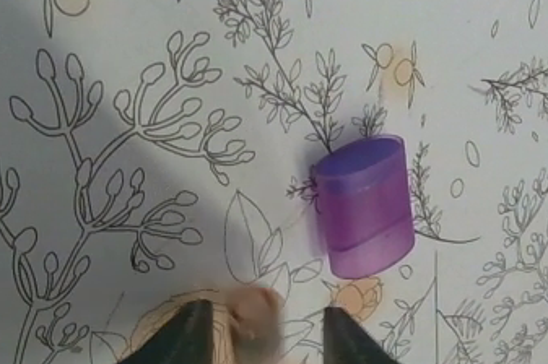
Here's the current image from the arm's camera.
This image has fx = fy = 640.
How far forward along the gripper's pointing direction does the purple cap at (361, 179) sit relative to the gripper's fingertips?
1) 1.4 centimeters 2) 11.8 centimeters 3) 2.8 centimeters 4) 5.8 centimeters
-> 3) 2.8 centimeters
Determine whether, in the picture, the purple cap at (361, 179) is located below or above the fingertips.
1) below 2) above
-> 2) above
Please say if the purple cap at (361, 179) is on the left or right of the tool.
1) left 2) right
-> 2) right
